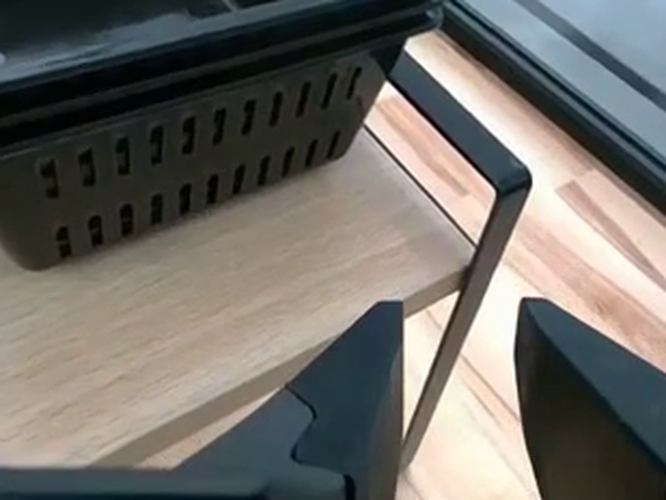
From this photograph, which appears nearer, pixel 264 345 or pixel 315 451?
pixel 315 451

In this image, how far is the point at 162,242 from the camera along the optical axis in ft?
0.630

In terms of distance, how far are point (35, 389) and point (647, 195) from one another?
0.390 m

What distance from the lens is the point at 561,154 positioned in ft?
1.502

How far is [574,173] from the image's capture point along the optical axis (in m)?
0.447

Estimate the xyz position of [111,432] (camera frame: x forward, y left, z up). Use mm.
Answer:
(161, 48, -40)

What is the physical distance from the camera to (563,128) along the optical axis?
0.470 meters

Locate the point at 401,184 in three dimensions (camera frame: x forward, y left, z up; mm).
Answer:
(213, -21, 20)

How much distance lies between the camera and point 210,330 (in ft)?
0.577

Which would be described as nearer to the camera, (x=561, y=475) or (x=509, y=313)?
(x=561, y=475)

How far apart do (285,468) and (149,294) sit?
0.127m

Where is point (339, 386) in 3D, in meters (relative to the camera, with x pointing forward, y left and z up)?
(0.077, -0.001, -0.014)

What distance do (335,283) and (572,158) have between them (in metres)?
0.321

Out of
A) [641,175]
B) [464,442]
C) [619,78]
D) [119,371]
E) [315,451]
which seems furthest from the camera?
[619,78]

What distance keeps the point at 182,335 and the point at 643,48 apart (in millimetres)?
2520

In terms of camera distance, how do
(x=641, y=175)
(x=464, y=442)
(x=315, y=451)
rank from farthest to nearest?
(x=641, y=175) → (x=464, y=442) → (x=315, y=451)

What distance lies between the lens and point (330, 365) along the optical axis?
0.272 ft

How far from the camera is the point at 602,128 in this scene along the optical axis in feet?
1.490

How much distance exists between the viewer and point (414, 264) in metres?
0.190

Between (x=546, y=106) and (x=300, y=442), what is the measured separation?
1.481 feet

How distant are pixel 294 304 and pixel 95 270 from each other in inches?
2.01

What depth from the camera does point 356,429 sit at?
6.8 centimetres
